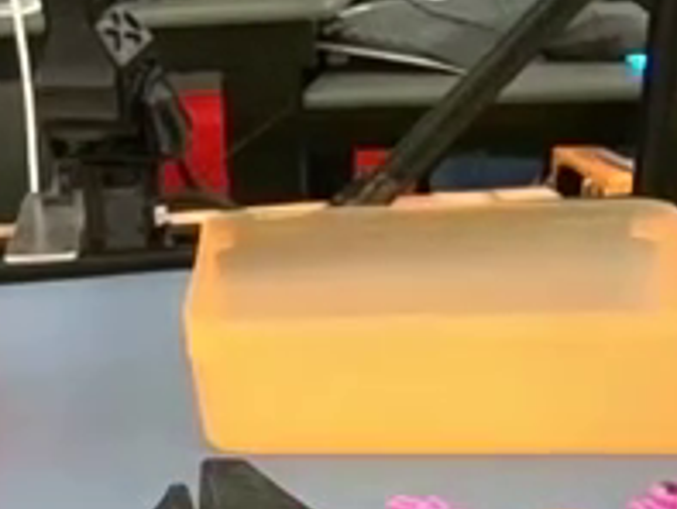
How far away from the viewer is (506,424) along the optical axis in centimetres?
50.8

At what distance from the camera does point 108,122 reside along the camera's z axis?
693mm

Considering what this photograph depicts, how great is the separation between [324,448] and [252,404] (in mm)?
39

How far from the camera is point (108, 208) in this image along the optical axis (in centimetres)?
74.8

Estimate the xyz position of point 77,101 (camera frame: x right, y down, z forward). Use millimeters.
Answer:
(-164, -97, 690)

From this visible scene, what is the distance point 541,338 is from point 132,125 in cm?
32.1

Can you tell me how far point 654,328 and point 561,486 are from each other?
0.074 metres

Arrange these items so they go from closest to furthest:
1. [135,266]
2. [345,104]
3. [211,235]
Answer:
[211,235] → [135,266] → [345,104]

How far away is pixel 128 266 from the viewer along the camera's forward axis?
74.4 centimetres

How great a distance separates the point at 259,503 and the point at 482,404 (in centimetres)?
41.6

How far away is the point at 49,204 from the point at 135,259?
9.6 centimetres

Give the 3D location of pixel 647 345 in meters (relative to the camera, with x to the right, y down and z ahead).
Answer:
(0.121, 0.038, 0.495)

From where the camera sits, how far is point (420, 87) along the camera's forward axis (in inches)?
41.95

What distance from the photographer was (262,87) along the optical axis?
3.570 feet

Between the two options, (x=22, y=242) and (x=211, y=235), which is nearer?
(x=211, y=235)

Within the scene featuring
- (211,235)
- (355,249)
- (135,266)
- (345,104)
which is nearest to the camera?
(211,235)

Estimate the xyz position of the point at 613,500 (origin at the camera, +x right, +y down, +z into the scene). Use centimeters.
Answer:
(10.6, 9.9, 47.7)

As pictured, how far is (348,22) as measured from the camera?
115.6 cm

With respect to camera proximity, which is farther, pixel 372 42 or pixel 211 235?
pixel 372 42

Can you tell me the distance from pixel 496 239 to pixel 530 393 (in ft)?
0.622

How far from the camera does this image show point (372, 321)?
488 millimetres

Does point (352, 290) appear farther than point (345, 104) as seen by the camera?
No

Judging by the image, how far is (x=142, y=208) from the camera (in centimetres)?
75.3
